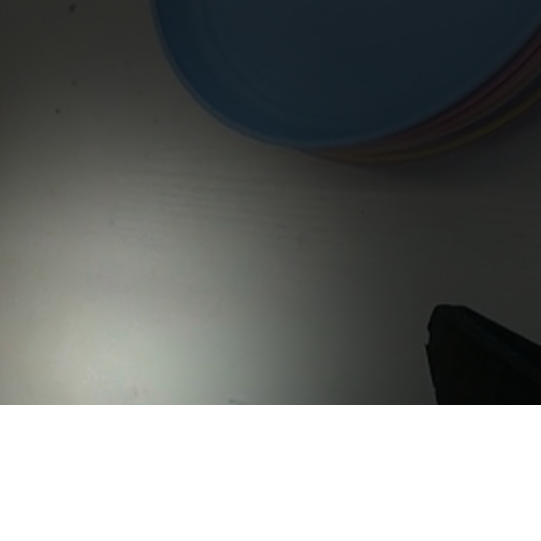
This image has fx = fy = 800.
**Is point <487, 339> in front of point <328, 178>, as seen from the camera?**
yes

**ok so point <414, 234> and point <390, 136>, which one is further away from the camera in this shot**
point <414, 234>

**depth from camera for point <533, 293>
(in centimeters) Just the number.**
34.2

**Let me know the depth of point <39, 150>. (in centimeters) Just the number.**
47.0

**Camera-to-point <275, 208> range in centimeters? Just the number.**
39.8

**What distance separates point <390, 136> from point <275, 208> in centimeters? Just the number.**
12.1

